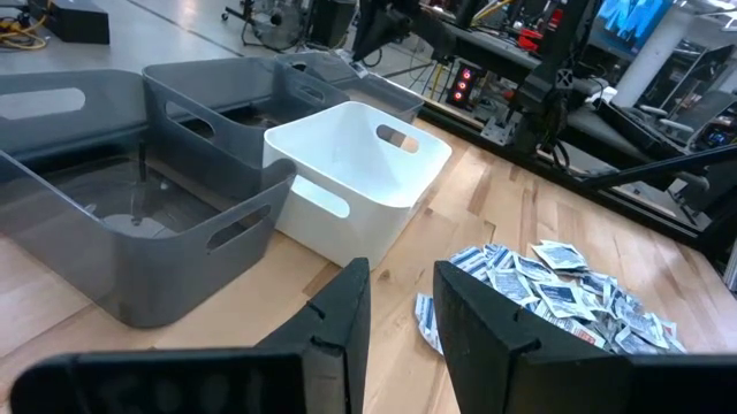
The forward distance from the fingertips along the tool axis to the grey bin at pixel (136,208) is 0.22 meters.
In the gripper's forward direction, the gap from the tips to the white bin at pixel (336,182) measures 0.18 meters.
Aligning the TCP with the grey bin at pixel (136,208) requires a shift to the left.
Relative to my fingers, the white bin at pixel (336,182) is on my left.
